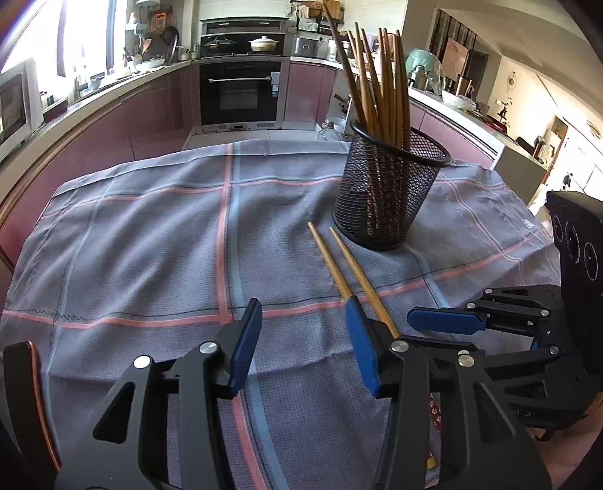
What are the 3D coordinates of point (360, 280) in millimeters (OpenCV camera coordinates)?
(44, 29, 177)

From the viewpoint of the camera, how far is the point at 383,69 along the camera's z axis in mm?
169

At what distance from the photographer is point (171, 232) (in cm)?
17.7

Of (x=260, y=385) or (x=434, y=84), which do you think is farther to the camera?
(x=434, y=84)

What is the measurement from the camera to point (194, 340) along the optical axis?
0.13 meters

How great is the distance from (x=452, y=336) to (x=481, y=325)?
0.04 meters

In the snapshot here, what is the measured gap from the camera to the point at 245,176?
24.9cm

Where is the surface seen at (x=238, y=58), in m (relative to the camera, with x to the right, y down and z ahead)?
(-0.574, -1.646, 1.510)

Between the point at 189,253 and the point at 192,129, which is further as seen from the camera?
the point at 192,129

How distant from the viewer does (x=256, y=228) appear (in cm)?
19.7

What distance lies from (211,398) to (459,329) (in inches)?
6.21

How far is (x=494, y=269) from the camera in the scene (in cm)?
20.6

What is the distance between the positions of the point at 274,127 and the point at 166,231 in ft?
7.54

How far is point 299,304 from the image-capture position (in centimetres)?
15.7

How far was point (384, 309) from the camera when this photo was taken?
16.1cm

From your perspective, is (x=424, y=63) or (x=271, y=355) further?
(x=424, y=63)

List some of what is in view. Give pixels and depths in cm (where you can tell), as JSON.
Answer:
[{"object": "cloth-covered table", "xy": [150, 245], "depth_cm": 16.4}, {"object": "black mesh cup", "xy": [388, 192]}, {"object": "oven", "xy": [241, 94], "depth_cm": 179.5}]

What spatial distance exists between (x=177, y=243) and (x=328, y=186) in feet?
0.55
